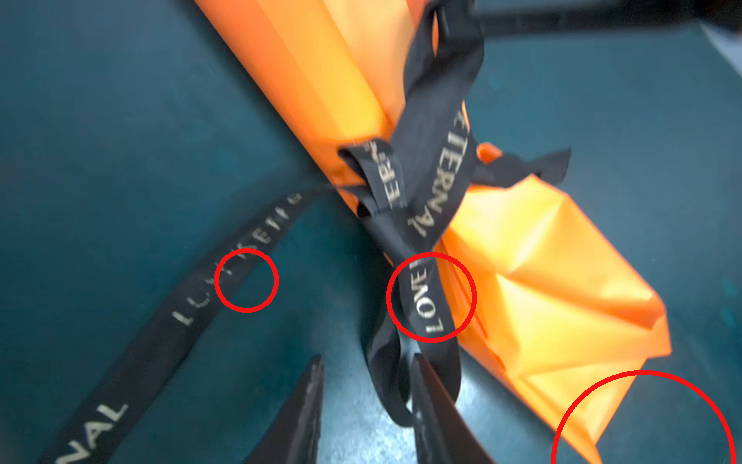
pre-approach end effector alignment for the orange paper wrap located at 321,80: left: 0.022 m, up: 0.090 m
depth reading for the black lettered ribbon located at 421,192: 0.121 m
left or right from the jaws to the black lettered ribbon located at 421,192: right
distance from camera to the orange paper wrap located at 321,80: 0.135 m
